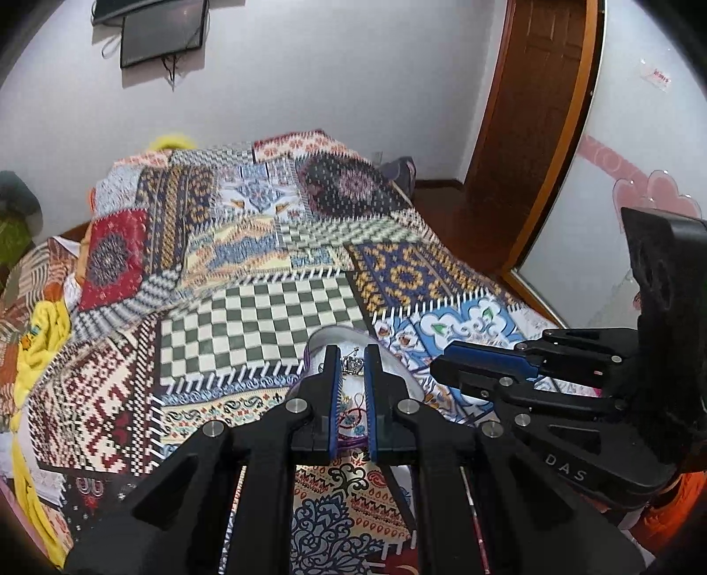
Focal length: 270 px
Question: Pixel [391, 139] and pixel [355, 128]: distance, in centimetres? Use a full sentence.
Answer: Going straight from pixel [391, 139] to pixel [355, 128] covers 27.9 cm.

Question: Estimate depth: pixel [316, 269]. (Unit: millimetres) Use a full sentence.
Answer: From where the picture was taken, pixel [316, 269] is about 305 mm away.

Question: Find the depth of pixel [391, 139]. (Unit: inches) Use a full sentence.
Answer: Looking through the camera, pixel [391, 139] is about 61.4 in away.

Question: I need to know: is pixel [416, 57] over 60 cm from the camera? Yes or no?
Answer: Yes.

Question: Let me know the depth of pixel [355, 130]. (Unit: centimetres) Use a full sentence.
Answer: The distance between the lens and pixel [355, 130] is 141.3 cm.

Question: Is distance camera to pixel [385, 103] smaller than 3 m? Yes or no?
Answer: Yes.

